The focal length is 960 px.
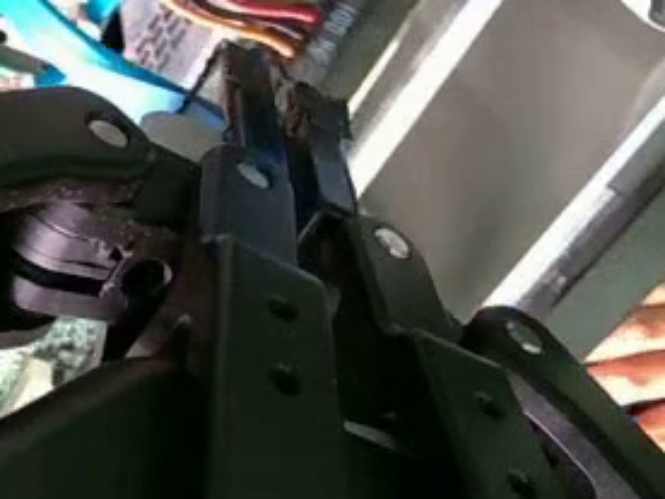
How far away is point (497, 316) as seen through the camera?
13.0cm

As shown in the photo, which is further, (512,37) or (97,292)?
(512,37)

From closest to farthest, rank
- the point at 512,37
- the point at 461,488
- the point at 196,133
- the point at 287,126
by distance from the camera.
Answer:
the point at 461,488 → the point at 196,133 → the point at 287,126 → the point at 512,37

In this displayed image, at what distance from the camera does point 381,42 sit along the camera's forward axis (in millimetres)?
184

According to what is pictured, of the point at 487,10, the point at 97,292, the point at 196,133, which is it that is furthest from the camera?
the point at 487,10

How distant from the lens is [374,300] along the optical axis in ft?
0.380

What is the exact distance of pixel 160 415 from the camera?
8.3 cm

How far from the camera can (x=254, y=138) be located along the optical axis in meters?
0.132

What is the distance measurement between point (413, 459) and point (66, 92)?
0.057m

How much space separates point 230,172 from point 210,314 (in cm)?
3.6

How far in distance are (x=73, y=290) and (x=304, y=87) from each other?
0.066 m

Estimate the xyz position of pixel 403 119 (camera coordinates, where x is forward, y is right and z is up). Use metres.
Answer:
(0.194, 0.014, 0.026)

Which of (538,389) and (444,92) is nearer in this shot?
(538,389)

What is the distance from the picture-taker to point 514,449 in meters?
0.093

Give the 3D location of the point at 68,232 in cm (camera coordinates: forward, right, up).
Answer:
(10.5, -3.0, 0.2)

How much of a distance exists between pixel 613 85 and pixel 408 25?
0.209ft

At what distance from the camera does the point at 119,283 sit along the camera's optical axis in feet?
0.370

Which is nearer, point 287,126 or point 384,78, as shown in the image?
point 287,126

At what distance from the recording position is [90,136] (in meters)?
0.106

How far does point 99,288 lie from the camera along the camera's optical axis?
112mm

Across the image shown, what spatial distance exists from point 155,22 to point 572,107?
0.102 m

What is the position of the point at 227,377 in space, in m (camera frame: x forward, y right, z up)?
(0.080, -0.009, -0.011)
